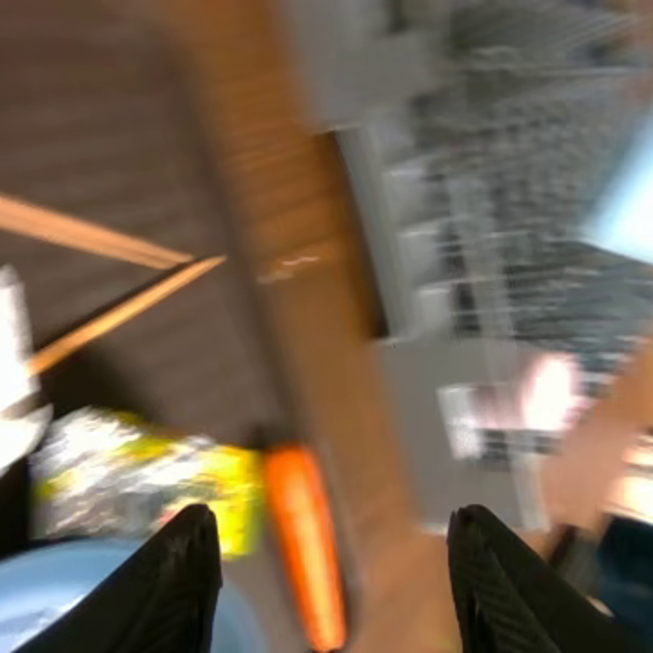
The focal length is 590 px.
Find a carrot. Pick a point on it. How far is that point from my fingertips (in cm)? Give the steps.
Where the fingertips would meet: pixel (332, 536), depth ≈ 9.5 cm
Carrot: pixel (300, 506), depth ≈ 33.8 cm
Forward = object depth − fingertip depth = 33.8 − 9.5 = 24.3 cm
Right of the fingertips ≈ -2.1 cm
Down from the fingertips ≈ 6.9 cm
Straight-line distance = √(forward² + right² + down²) = √(24.3² + (-2.1)² + 6.9²) = 25.3 cm
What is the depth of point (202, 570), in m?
0.08
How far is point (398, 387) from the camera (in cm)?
43.2
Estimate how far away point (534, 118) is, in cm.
59.3
